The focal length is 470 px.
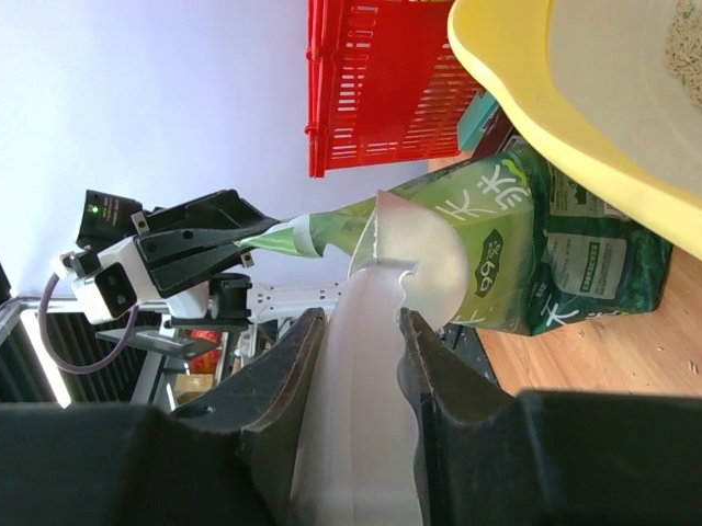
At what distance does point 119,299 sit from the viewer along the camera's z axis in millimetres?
420

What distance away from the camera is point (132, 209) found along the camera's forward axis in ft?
1.56

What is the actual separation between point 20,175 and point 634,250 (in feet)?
3.53

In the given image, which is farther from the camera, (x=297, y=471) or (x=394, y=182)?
(x=394, y=182)

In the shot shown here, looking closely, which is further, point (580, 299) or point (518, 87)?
point (580, 299)

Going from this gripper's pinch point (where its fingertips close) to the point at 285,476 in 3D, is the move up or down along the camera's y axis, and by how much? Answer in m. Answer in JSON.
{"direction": "down", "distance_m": 0.018}

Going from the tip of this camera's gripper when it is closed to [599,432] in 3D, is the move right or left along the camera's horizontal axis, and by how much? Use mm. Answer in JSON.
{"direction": "right", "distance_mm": 20}

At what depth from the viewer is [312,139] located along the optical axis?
612 millimetres

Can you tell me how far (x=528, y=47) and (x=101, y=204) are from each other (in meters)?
0.40

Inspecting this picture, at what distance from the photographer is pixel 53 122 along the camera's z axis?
35.12 inches

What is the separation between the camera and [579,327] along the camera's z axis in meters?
0.43

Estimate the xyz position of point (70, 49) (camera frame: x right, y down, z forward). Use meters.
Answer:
(-0.490, -0.374, 0.824)

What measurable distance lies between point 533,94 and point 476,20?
6.4cm

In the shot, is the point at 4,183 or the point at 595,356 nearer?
the point at 595,356

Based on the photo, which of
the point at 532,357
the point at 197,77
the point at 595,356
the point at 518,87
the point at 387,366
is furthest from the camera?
the point at 197,77

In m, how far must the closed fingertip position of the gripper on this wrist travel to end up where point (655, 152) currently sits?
0.22

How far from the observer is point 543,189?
333 millimetres

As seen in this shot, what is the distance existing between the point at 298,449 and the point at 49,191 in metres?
1.08

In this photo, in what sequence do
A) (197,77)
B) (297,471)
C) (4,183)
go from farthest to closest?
(4,183)
(197,77)
(297,471)

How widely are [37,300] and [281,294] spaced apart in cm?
71.2

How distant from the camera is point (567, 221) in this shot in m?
0.34

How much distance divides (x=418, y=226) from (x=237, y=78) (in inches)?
31.34

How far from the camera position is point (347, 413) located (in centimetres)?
10.7

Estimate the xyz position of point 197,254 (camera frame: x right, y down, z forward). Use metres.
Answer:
(-0.139, -0.008, 0.432)

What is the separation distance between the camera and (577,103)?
30.2 centimetres

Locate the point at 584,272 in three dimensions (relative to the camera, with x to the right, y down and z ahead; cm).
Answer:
(16.8, 0.7, 33.3)

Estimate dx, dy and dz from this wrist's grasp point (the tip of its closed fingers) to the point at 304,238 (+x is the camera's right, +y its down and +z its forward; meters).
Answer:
(-0.029, -0.034, 0.181)
